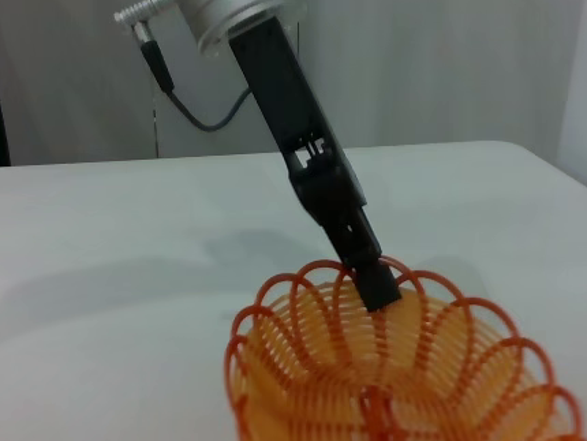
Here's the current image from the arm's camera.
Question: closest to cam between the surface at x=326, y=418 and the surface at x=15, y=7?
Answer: the surface at x=326, y=418

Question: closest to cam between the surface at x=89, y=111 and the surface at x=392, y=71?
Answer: the surface at x=392, y=71

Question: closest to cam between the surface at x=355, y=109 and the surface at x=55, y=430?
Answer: the surface at x=55, y=430

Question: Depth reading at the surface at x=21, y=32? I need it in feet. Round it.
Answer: approximately 5 feet

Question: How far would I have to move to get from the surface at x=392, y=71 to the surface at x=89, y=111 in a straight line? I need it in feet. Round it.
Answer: approximately 2 feet

